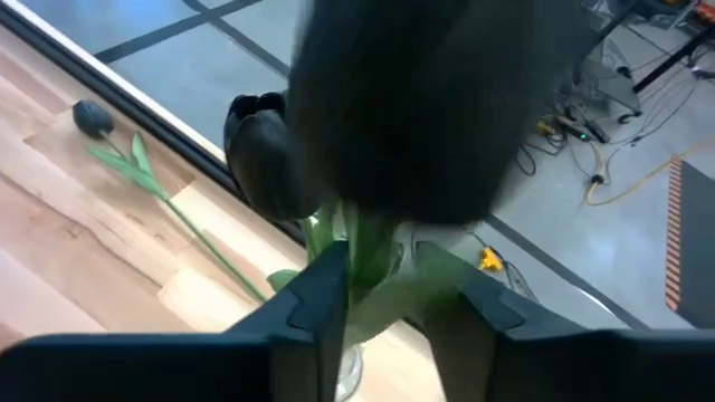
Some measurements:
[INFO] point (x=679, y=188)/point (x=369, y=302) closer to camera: Point (x=369, y=302)
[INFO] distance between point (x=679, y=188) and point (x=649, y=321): 1.20 metres
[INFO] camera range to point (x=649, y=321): 1.68 metres
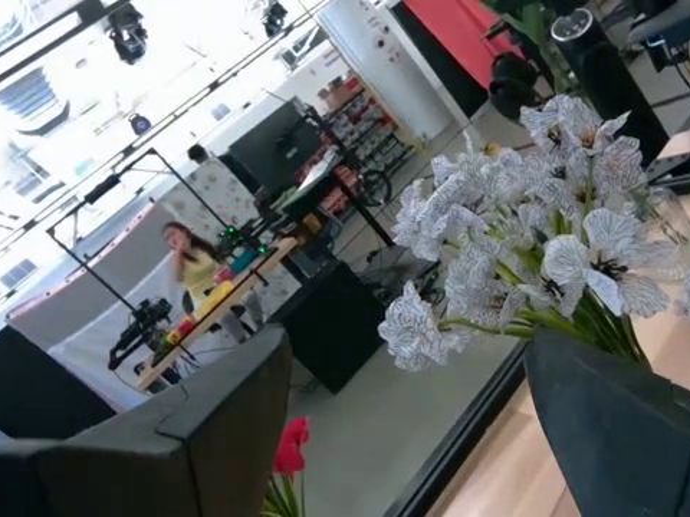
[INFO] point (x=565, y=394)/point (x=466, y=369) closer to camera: Point (x=565, y=394)
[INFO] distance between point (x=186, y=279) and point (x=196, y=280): 0.09 metres
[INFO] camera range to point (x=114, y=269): 3.63 metres
